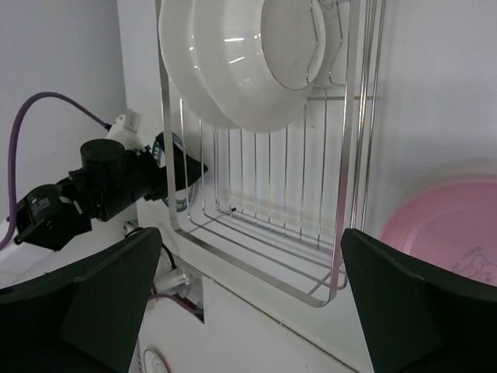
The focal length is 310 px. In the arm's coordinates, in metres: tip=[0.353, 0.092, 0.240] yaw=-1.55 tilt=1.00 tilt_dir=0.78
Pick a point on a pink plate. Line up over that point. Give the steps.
Pink plate: at (450, 234)
Spot straight below the gripper: (425, 177)
Offset right in the image ≈ 0.030 m
Offset up in the image ≈ -0.056 m
Image right, in the arm's axes = (cos(yaw), sin(yaw)) = (cos(-1.55), sin(-1.55)) = (0.021, -1.000)
Image up, in the arm's axes = (-sin(yaw), cos(yaw)) = (1.000, 0.021)
Move = offset right · image right + offset up · image up = 0.030 · (0.021, -1.000) + (-0.056) · (1.000, 0.021) = (-0.055, -0.031) m
Target = tip + move = (0.353, 0.092) + (-0.055, -0.031) = (0.298, 0.061) m
Length of the move = √((-0.055)² + (-0.031)²) = 0.063 m
Lined up already (within 0.02 m)? 0.063 ≥ 0.02, so no
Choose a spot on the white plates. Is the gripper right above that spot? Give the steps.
White plates: at (234, 70)
Spot straight below the gripper: (425, 177)
Offset right in the image ≈ -0.115 m
Offset up in the image ≈ 0.101 m
Image right, in the arm's axes = (cos(yaw), sin(yaw)) = (cos(-1.55), sin(-1.55)) = (0.021, -1.000)
Image up, in the arm's axes = (-sin(yaw), cos(yaw)) = (1.000, 0.021)
Move = offset right · image right + offset up · image up = -0.115 · (0.021, -1.000) + 0.101 · (1.000, 0.021) = (0.099, 0.117) m
Target = tip + move = (0.353, 0.092) + (0.099, 0.117) = (0.452, 0.209) m
Length of the move = √(0.099² + 0.117²) = 0.153 m
Lined up (within 0.02 m)? 0.153 ≥ 0.02, so no
